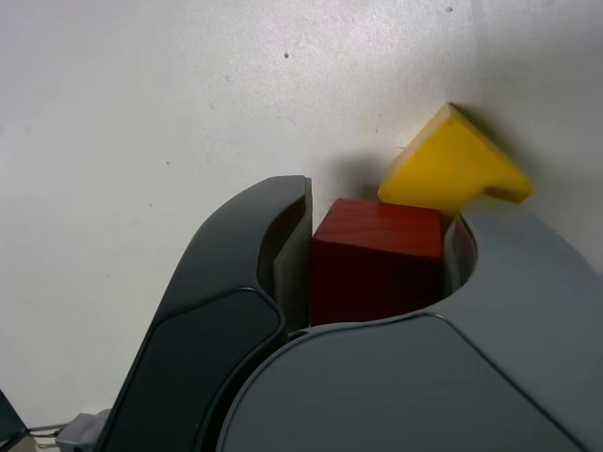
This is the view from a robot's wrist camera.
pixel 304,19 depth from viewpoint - 0.16 m
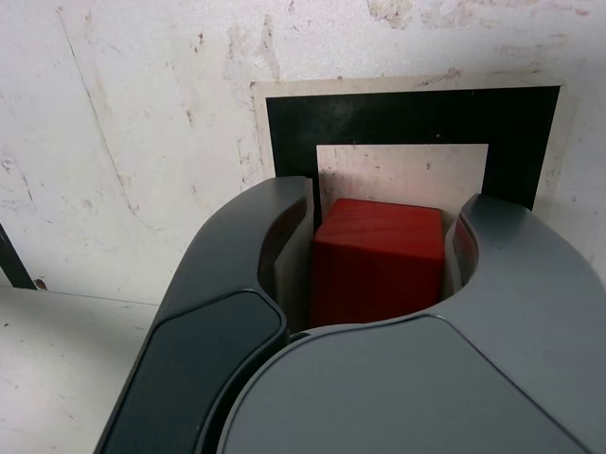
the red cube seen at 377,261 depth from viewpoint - 0.11 m
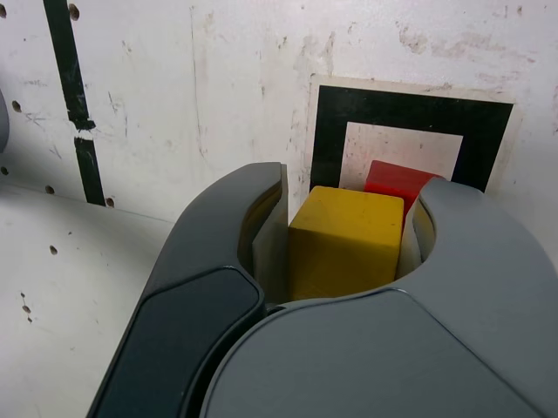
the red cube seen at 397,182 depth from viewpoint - 0.17 m
